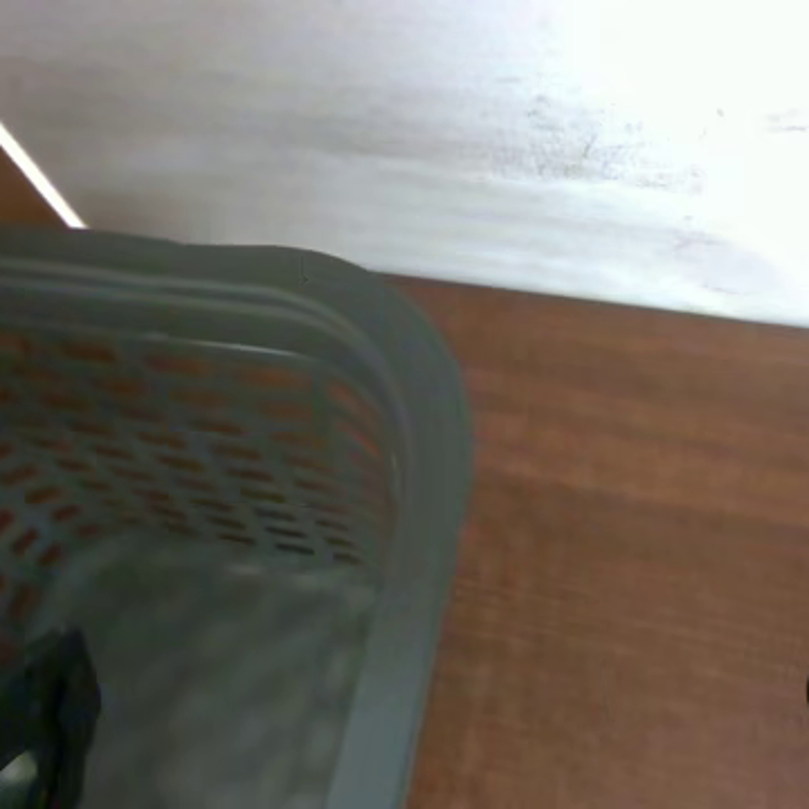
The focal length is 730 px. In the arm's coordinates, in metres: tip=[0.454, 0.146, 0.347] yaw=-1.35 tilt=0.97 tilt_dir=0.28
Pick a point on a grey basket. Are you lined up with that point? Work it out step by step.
Grey basket: at (43, 403)
Going straight down, the gripper lands at: (506, 778)
Error right in the image ≈ -0.194 m
Error up in the image ≈ 0.137 m
Image right, in the arm's axes = (cos(yaw), sin(yaw)) = (cos(-1.35), sin(-1.35)) = (0.219, -0.976)
Image up, in the arm's axes = (-sin(yaw), cos(yaw)) = (0.976, 0.219)
Move = error right × image right + error up × image up = -0.194 × (0.219, -0.976) + 0.137 × (0.976, 0.219) = (0.091, 0.219) m
New position = tip + move = (0.454, 0.146) + (0.091, 0.219) = (0.545, 0.365) m
Distance to move = √(0.091² + 0.219²) = 0.237 m
Lined up (within 0.02 m)? 0.237 ≥ 0.02, so no
